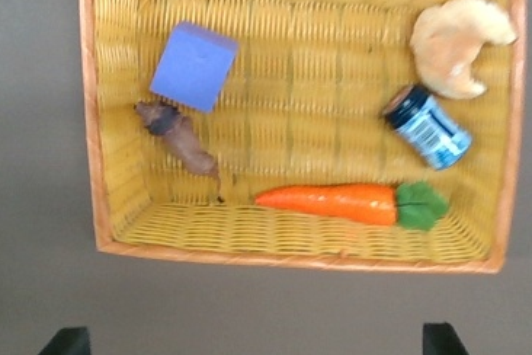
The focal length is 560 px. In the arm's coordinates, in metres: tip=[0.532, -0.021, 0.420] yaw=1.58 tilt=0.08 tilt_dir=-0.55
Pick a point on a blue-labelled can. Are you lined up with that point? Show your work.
Blue-labelled can: at (414, 114)
Going straight down, the gripper lands at: (299, 111)
Offset right in the image: about 0.109 m
Offset up in the image: about 0.003 m
Image right, in the arm's axes = (cos(yaw), sin(yaw)) = (cos(1.58), sin(1.58)) = (-0.009, 1.000)
Image up, in the arm's axes = (-sin(yaw), cos(yaw)) = (-1.000, -0.009)
Move = offset right * image right + offset up * image up = 0.109 * (-0.009, 1.000) + 0.003 * (-1.000, -0.009) = (-0.004, 0.109) m
New position = tip + move = (0.532, -0.021) + (-0.004, 0.109) = (0.528, 0.088) m
Distance to move = sqrt((-0.004)^2 + 0.109^2) = 0.109 m
Lined up (within 0.02 m)? 0.109 >= 0.02, so no
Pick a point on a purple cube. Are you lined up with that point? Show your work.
Purple cube: at (198, 56)
Going straight down, the gripper lands at: (299, 111)
Offset right in the image: about -0.087 m
Offset up in the image: about 0.060 m
Image right, in the arm's axes = (cos(yaw), sin(yaw)) = (cos(1.58), sin(1.58)) = (-0.009, 1.000)
Image up, in the arm's axes = (-sin(yaw), cos(yaw)) = (-1.000, -0.009)
Move = offset right * image right + offset up * image up = -0.087 * (-0.009, 1.000) + 0.060 * (-1.000, -0.009) = (-0.059, -0.088) m
New position = tip + move = (0.532, -0.021) + (-0.059, -0.088) = (0.473, -0.109) m
Distance to move = sqrt((-0.059)^2 + (-0.088)^2) = 0.106 m
Lined up (within 0.02 m)? 0.106 >= 0.02, so no
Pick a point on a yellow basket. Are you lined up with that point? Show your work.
Yellow basket: at (320, 26)
Going straight down, the gripper lands at: (299, 111)
Offset right in the image: about 0.022 m
Offset up in the image: about 0.084 m
Image right, in the arm's axes = (cos(yaw), sin(yaw)) = (cos(1.58), sin(1.58)) = (-0.009, 1.000)
Image up, in the arm's axes = (-sin(yaw), cos(yaw)) = (-1.000, -0.009)
Move = offset right * image right + offset up * image up = 0.022 * (-0.009, 1.000) + 0.084 * (-1.000, -0.009) = (-0.084, 0.021) m
New position = tip + move = (0.532, -0.021) + (-0.084, 0.021) = (0.448, 0.000) m
Distance to move = sqrt((-0.084)^2 + 0.021^2) = 0.087 m
Lined up (within 0.02 m)? 0.087 >= 0.02, so no
